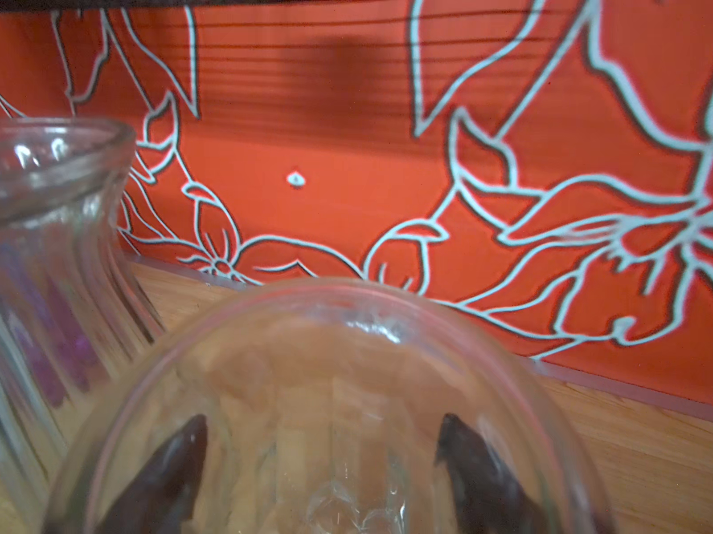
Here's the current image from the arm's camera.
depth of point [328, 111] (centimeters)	28.5
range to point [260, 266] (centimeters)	40.4
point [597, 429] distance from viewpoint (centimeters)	27.1
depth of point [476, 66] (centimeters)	23.5
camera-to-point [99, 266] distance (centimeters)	10.7
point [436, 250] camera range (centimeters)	32.1
